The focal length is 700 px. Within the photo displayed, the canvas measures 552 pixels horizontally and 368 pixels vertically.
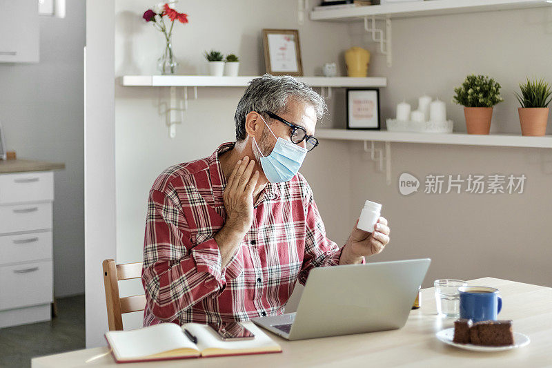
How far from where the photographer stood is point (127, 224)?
3102 millimetres

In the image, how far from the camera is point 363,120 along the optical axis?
355 centimetres

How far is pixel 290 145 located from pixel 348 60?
1869 millimetres

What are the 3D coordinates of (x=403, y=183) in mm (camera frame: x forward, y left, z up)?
(3527, -640, 3)

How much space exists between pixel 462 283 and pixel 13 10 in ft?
10.4

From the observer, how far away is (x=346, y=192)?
12.5 feet

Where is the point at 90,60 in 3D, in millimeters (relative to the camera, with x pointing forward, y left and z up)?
(2963, 782, 522)

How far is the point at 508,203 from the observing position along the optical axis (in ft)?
10.1

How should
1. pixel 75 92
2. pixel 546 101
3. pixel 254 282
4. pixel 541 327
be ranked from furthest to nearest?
1. pixel 75 92
2. pixel 546 101
3. pixel 254 282
4. pixel 541 327

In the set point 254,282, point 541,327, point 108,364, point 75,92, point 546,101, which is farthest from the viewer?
point 75,92

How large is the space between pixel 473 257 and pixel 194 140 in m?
1.40

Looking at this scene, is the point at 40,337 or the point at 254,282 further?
the point at 40,337

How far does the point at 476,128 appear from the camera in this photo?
2.99 metres

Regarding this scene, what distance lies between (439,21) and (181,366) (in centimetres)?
247

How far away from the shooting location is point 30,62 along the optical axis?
160 inches

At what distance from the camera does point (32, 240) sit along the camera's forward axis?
3.92 m

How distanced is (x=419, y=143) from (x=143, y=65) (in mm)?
1364

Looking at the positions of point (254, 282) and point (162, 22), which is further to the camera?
point (162, 22)

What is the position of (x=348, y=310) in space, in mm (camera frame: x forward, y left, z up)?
(1483, -152, -267)

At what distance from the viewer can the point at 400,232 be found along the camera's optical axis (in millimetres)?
3555

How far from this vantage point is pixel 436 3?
3.02 meters

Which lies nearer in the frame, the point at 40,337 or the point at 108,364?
the point at 108,364

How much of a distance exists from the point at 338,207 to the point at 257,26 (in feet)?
3.46
